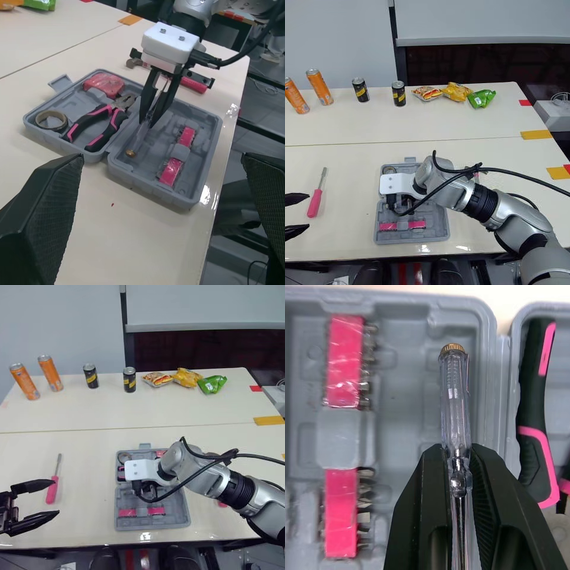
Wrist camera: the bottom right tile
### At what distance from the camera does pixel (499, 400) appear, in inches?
Depth: 4.6 inches.

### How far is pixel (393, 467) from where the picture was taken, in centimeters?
I'd say 12.8 centimeters.

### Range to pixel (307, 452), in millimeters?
About 129 millimeters.

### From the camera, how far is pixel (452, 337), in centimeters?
Its depth is about 12.3 centimeters.

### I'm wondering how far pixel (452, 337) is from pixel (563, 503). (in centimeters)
approx 10.6 centimeters

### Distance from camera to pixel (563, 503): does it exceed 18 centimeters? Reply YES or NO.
NO.

